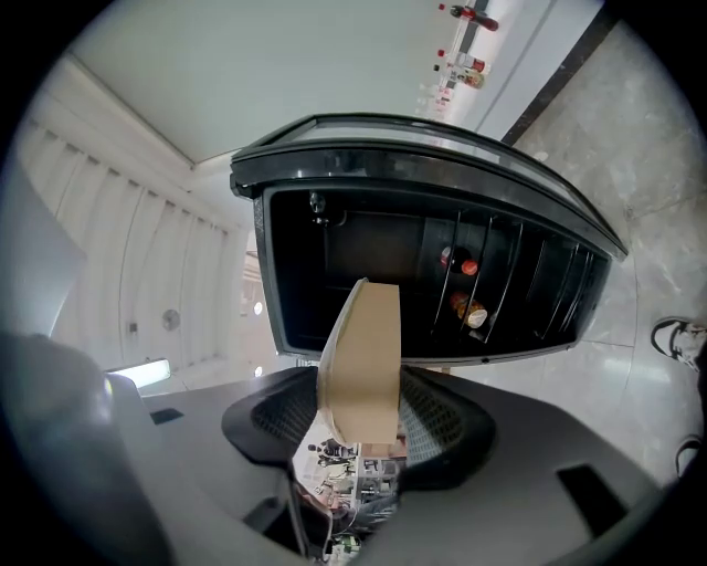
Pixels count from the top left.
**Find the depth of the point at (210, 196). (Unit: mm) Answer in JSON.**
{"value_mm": 1503}

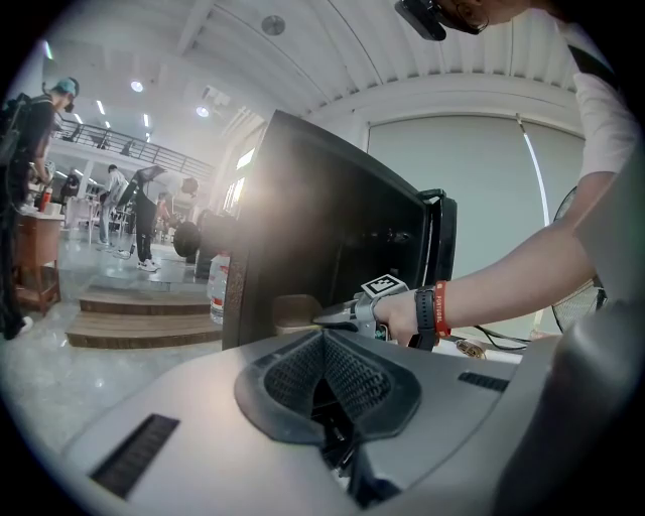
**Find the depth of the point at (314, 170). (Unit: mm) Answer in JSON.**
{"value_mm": 222}

